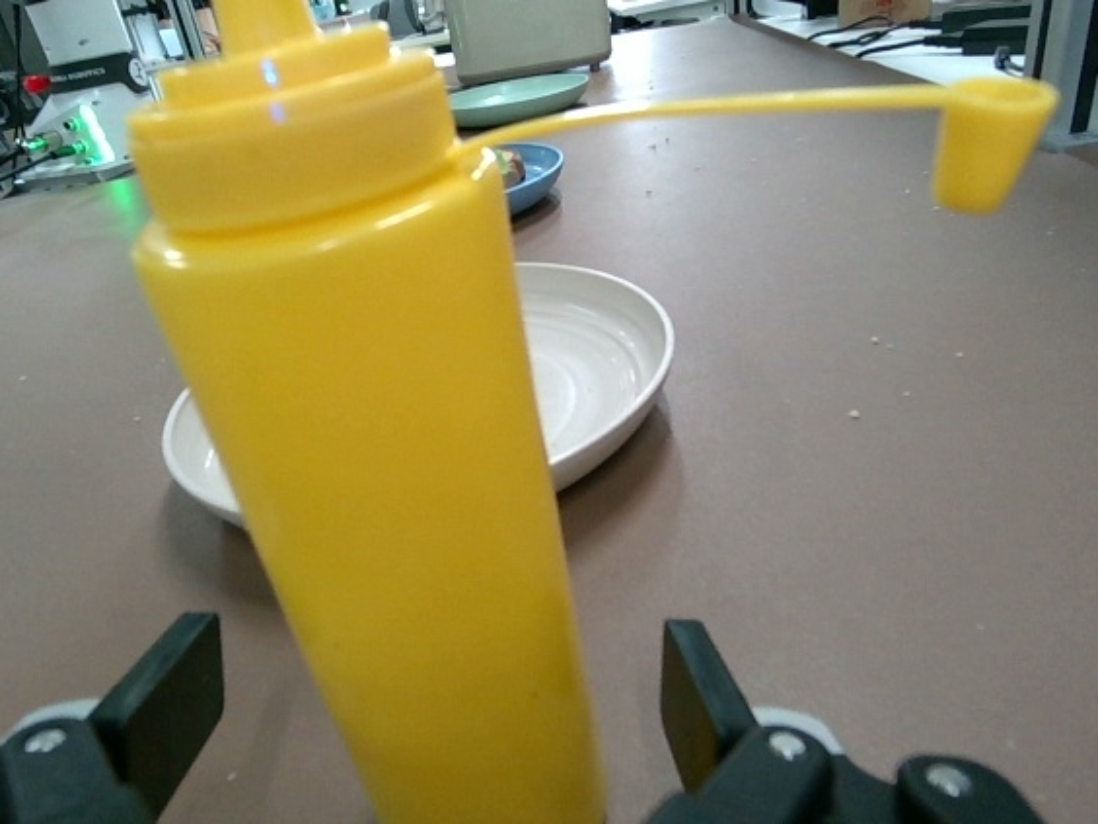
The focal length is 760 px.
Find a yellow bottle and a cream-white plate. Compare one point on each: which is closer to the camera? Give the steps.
Yellow bottle: pixel (324, 254), depth ≈ 7.6 cm
Cream-white plate: pixel (600, 336), depth ≈ 32.1 cm
Compare the depths: 7.6 < 32.1
Answer: yellow bottle
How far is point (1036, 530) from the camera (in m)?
0.201
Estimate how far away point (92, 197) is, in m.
0.903
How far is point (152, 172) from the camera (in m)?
0.078
